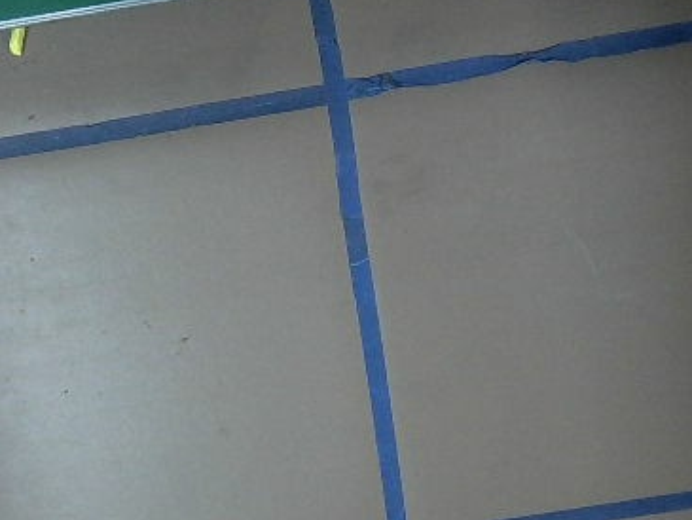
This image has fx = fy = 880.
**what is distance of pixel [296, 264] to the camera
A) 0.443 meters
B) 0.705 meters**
A

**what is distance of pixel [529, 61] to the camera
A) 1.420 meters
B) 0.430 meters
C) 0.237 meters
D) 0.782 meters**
B

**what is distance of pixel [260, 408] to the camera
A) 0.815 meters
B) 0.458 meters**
B

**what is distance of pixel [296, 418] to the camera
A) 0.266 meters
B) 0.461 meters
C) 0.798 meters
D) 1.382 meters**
B

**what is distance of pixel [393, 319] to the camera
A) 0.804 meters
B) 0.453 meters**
B

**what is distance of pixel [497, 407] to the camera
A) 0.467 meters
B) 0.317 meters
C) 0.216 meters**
A

